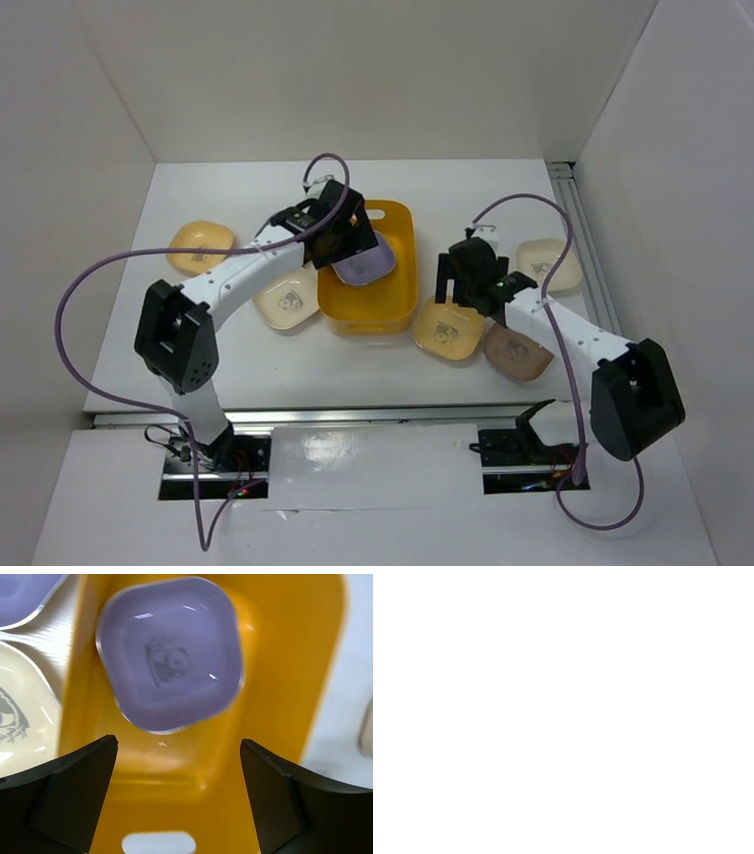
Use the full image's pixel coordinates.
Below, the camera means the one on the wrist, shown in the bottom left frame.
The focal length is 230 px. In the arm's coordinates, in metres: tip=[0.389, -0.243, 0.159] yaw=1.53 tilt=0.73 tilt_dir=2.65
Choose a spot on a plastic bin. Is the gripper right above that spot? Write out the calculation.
Plastic bin: pixel (280, 691)
Where the gripper would land: (144, 708)
Offset right in the image ≈ 0.137 m
Offset up in the image ≈ 0.021 m
Image right, in the arm's axes = (cos(yaw), sin(yaw)) = (cos(1.53), sin(1.53)) = (0.041, 0.999)
Image up, in the arm's axes = (-sin(yaw), cos(yaw)) = (-0.999, 0.041)
Move = offset right × image right + offset up × image up = 0.137 × (0.041, 0.999) + 0.021 × (-0.999, 0.041) = (-0.015, 0.138) m
Goal = tip + move = (0.389, -0.243) + (-0.015, 0.138) = (0.374, -0.105) m
Distance to move = √((-0.015)² + 0.138²) = 0.139 m
Lined up (within 0.02 m)? 0.139 ≥ 0.02, so no
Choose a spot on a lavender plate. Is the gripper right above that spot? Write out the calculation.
Lavender plate: pixel (169, 655)
Where the gripper would land: (144, 708)
Offset right in the image ≈ 0.033 m
Offset up in the image ≈ 0.056 m
Image right, in the arm's axes = (cos(yaw), sin(yaw)) = (cos(1.53), sin(1.53)) = (0.041, 0.999)
Image up, in the arm's axes = (-sin(yaw), cos(yaw)) = (-0.999, 0.041)
Move = offset right × image right + offset up × image up = 0.033 × (0.041, 0.999) + 0.056 × (-0.999, 0.041) = (-0.055, 0.035) m
Goal = tip + move = (0.389, -0.243) + (-0.055, 0.035) = (0.334, -0.208) m
Distance to move = √((-0.055)² + 0.035²) = 0.065 m
Lined up (within 0.02 m)? 0.065 ≥ 0.02, so no
